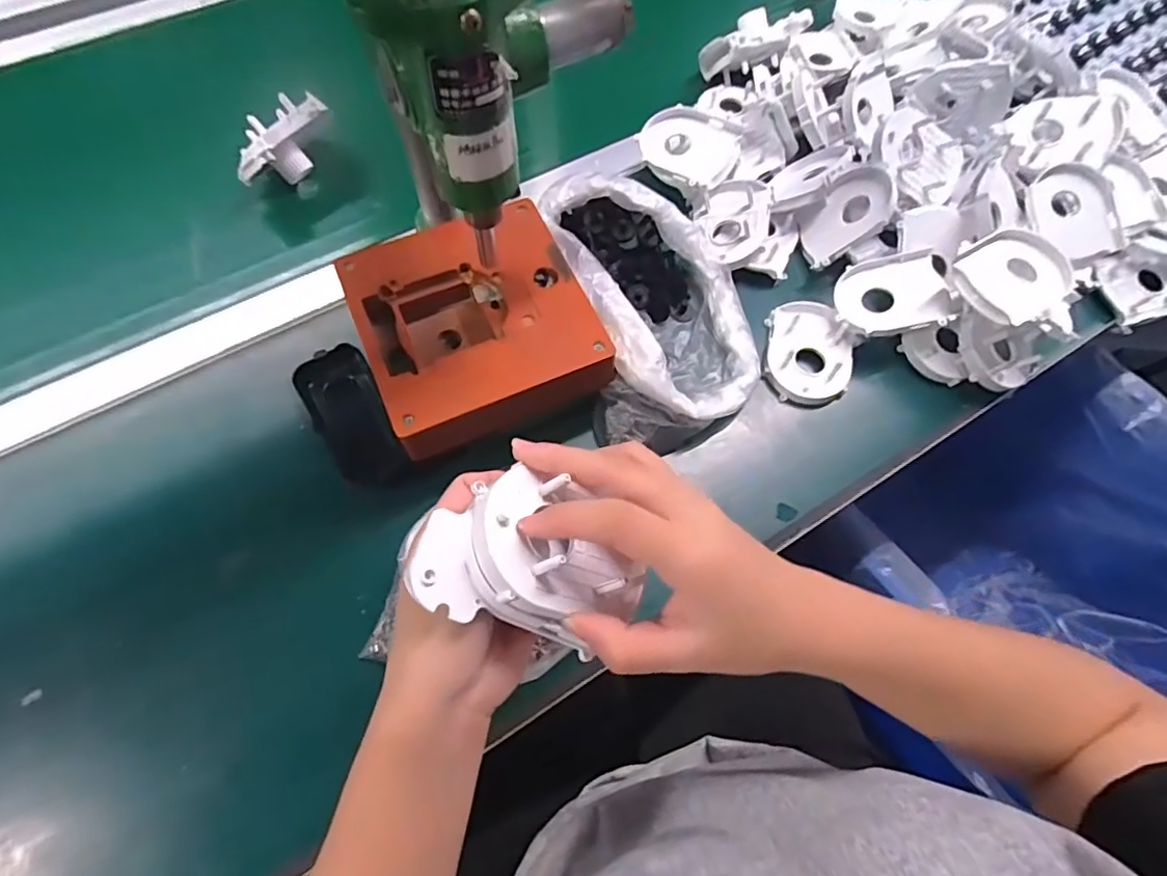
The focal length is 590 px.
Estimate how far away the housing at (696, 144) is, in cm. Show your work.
Opposite edges: (639, 149), (741, 149)
Real size ≈ 9.0 cm
Size in the image = 741 - 639 = 102 px
Distance = focal length × real size / size in the image = 590 × 9.0 / 102 = 52.1 cm
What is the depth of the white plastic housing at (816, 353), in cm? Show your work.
Opposite edges: (810, 301), (810, 406)
Real size ≈ 8.3 cm
Size in the image = 406 - 301 = 105 px
Distance = focal length × real size / size in the image = 590 × 8.3 / 105 = 46.6 cm
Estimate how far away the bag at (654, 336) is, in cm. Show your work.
Opposite edges: (598, 174), (666, 453)
Real size ≈ 22.4 cm
Size in the image = √((666 - 598)² + (453 - 174)²) = 287 px
Distance = focal length × real size / size in the image = 590 × 22.4 / 287 = 46.0 cm
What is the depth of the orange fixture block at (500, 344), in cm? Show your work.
Opposite edges: (368, 364), (581, 287)
Real size ≈ 15.9 cm
Size in the image = √((581 - 368)² + (364 - 287)²) = 226 px
Distance = focal length × real size / size in the image = 590 × 15.9 / 226 = 41.5 cm
